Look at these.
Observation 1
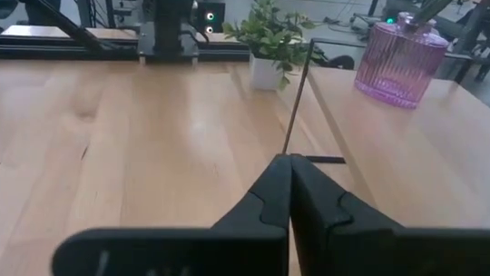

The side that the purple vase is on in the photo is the right.
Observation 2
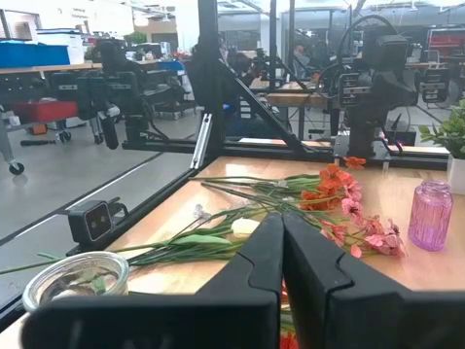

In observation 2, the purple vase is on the right.
